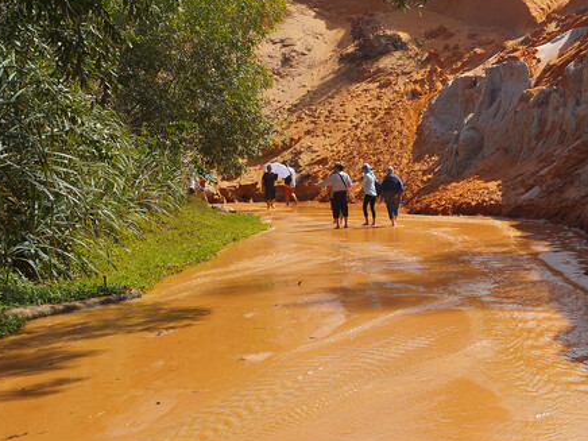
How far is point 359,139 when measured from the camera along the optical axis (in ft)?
104

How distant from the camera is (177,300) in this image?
842 cm

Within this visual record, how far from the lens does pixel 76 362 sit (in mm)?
6005

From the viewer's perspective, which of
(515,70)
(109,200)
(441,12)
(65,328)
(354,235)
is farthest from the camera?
(441,12)

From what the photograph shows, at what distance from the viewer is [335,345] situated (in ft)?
19.8

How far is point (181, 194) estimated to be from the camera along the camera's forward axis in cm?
1590

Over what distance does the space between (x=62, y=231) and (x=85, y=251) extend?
1.81 feet

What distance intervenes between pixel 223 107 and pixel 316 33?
25776 mm

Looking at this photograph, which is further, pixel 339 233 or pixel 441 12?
pixel 441 12

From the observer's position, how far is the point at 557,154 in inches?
740

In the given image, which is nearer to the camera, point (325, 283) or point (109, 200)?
point (325, 283)

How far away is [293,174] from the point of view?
28292 millimetres

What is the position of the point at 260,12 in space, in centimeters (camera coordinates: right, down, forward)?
(-89, -581, 1914)

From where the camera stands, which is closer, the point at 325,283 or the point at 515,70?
the point at 325,283

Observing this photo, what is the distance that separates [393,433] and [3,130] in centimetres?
596

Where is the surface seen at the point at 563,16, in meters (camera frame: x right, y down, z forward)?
(12.65, -9.64, 30.27)

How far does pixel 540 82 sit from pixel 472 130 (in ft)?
9.95

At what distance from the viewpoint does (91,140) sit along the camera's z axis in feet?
32.0

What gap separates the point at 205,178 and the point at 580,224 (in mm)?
10749

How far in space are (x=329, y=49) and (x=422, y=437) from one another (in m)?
38.8

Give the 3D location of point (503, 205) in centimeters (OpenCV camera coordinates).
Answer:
(605, -42, 1892)

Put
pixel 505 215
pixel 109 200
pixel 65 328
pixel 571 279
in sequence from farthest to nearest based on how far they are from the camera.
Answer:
1. pixel 505 215
2. pixel 109 200
3. pixel 571 279
4. pixel 65 328

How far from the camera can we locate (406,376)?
5075 mm
